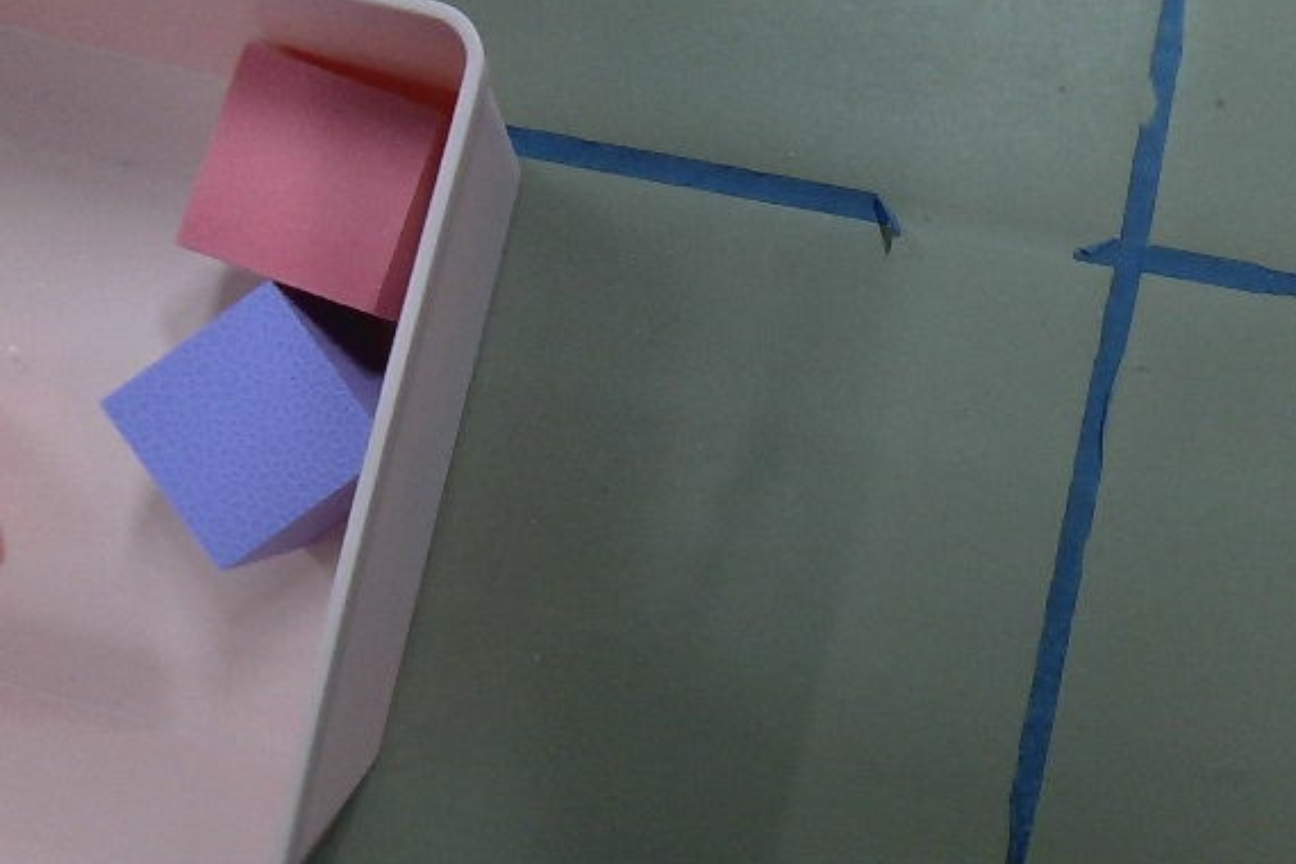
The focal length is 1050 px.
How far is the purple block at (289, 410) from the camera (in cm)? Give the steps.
Physical size ≈ 6.5 cm
Opposite edges: (169, 499), (358, 361)
Size in pixels = √((358 − 169)² + (499 − 361)²) = 234 px
Distance from the camera = focal length × physical size ÷ size in pixels = 1050 × 6.5 ÷ 234 = 29.2 cm
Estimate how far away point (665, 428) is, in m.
0.363
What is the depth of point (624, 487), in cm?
36.3
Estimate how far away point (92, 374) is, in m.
0.361
